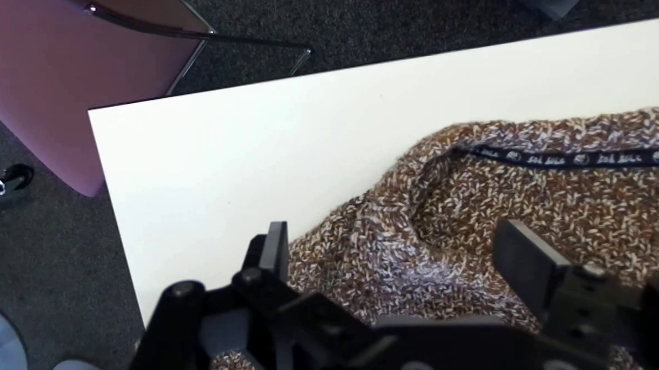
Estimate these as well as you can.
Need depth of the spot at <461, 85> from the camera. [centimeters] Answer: Approx. 22.5 centimeters
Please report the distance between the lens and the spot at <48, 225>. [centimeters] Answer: Approx. 140.0 centimeters
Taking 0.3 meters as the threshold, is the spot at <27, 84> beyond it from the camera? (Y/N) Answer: Y
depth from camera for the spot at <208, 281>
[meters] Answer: Approx. 0.307 meters
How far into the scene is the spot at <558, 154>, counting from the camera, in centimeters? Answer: Approx. 21.8 centimeters
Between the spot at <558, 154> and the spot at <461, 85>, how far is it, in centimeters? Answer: Approx. 6.6 centimeters
